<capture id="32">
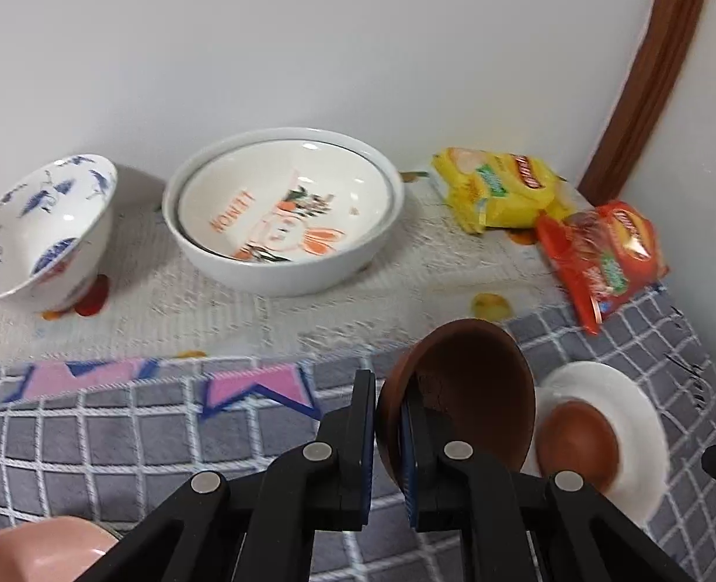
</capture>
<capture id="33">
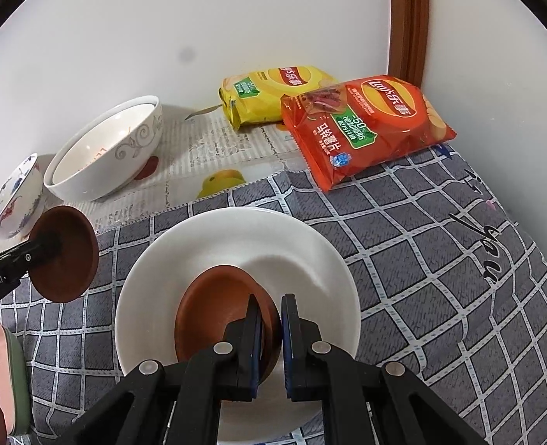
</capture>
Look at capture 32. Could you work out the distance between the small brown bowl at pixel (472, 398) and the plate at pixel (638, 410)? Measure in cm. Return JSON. {"value_cm": 16.5}
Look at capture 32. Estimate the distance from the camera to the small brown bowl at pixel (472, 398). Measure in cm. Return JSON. {"value_cm": 13.8}
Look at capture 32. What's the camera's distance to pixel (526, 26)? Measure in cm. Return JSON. {"value_cm": 30.8}
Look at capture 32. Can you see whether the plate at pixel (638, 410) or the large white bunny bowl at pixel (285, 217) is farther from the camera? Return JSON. {"value": "large white bunny bowl"}
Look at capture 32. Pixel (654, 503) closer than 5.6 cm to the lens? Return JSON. {"value": false}
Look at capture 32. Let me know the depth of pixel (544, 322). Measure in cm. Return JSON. {"value_cm": 28.7}
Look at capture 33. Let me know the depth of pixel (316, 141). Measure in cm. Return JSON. {"value_cm": 20.2}
